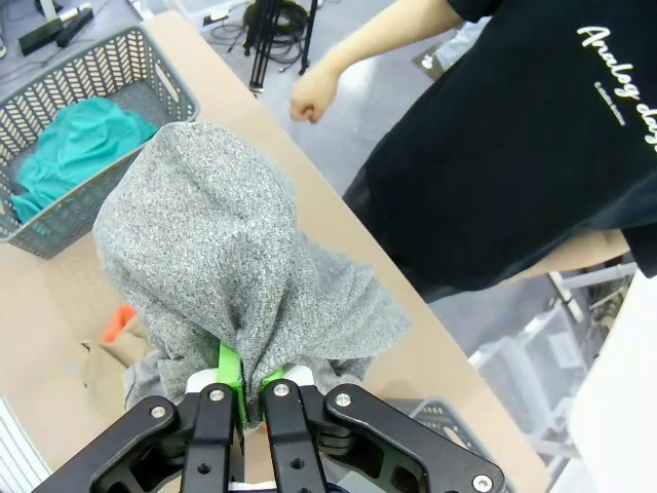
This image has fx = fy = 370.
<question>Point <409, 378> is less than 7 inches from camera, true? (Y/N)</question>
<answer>N.</answer>
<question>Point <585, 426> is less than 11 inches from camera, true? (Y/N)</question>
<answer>N.</answer>
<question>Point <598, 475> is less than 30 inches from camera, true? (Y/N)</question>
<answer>Y.</answer>
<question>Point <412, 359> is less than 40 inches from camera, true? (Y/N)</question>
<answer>Y.</answer>
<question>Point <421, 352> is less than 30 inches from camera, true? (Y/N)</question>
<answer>Y.</answer>
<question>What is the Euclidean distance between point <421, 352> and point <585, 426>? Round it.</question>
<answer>About 12 inches.</answer>
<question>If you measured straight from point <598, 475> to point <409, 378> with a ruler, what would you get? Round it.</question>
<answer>roughly 15 inches</answer>
